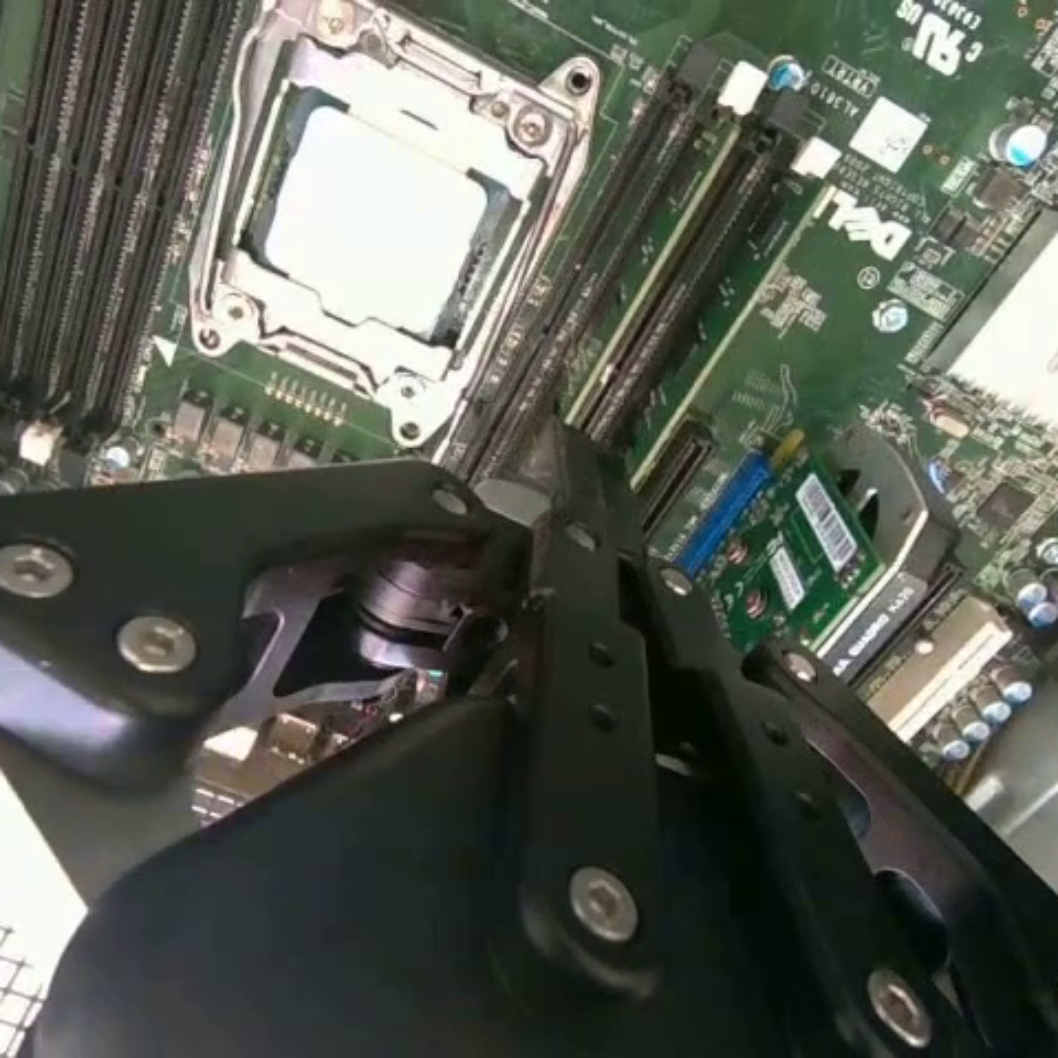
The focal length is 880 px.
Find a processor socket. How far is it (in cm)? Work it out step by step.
Pixel: (393, 186)
Edges: (213, 180), (534, 262)
Size in pixels = √((534 - 213)² + (262 - 180)²) = 331 px
Physical size ≈ 7.6 cm
Depth = focal length · physical size / size in pixels = 880 · 7.6 / 331 = 20.2 cm
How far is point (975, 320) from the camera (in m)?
0.20
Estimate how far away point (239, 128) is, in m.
0.19
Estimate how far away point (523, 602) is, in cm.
11.0
